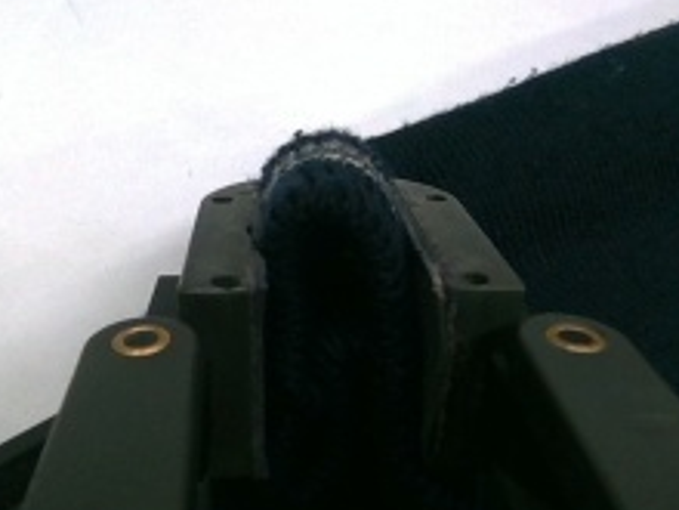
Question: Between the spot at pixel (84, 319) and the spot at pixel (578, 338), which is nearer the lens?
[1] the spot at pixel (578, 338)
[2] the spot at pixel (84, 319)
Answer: 1

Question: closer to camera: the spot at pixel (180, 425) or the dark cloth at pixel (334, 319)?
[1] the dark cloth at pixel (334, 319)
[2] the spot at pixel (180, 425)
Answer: 2

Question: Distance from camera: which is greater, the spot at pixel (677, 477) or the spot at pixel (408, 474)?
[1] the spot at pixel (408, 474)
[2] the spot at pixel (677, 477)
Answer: 1

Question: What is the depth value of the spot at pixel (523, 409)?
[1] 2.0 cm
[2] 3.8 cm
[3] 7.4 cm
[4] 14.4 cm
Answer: 3

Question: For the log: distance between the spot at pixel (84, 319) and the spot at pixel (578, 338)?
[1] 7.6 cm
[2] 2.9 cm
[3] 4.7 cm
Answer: 1

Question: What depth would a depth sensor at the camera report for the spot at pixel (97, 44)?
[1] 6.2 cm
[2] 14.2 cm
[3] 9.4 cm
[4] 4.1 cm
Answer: 2

